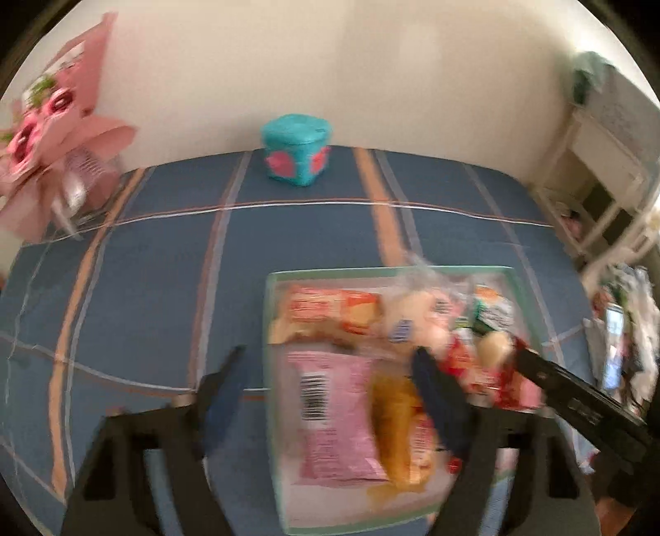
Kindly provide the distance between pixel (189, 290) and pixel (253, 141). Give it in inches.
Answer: 11.5
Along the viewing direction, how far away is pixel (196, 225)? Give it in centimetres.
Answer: 28.6
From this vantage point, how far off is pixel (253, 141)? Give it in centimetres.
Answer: 38.0
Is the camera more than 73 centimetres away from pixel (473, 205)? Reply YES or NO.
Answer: NO
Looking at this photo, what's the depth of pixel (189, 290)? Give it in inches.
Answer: 9.6
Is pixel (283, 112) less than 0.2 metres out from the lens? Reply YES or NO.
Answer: NO
